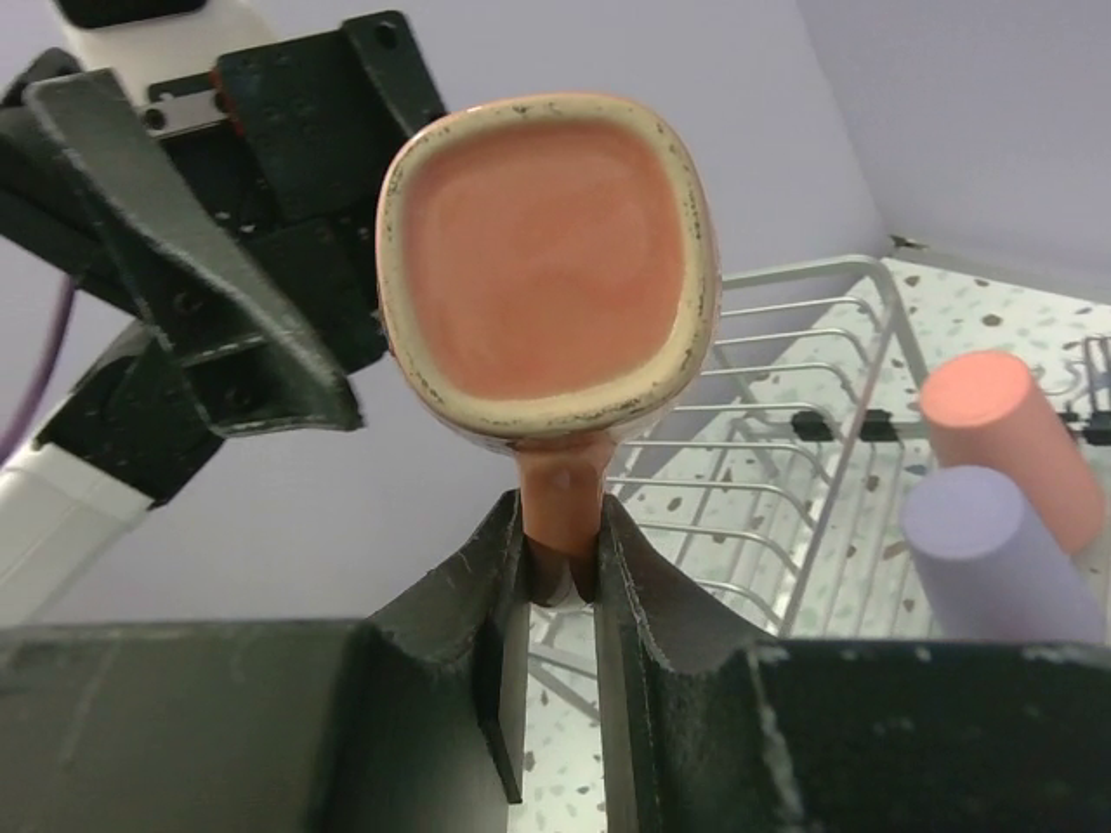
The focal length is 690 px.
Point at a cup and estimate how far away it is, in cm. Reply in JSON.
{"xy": [549, 276], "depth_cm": 8.1}
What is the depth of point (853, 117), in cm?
72.5
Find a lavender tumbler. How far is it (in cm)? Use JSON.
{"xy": [1000, 582], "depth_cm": 34.2}
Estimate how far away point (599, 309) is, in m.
0.082
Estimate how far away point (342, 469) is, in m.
0.686
